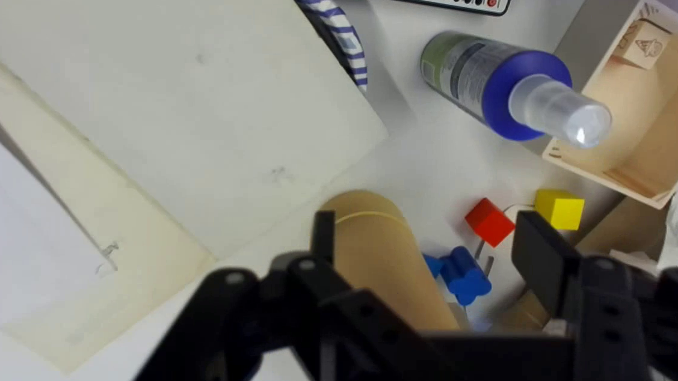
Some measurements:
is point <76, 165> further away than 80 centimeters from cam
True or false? false
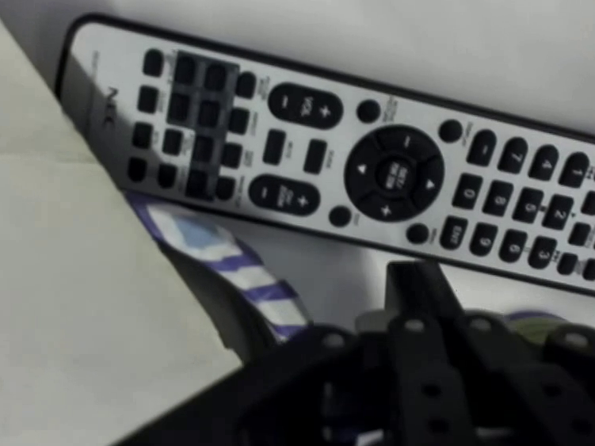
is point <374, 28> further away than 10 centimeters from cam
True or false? true
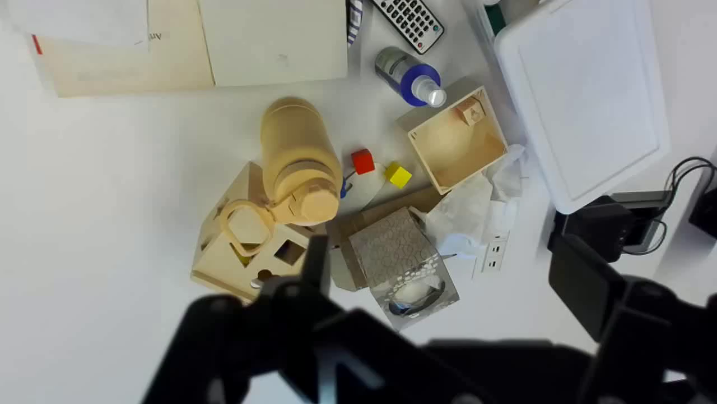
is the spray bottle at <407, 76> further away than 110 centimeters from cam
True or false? false
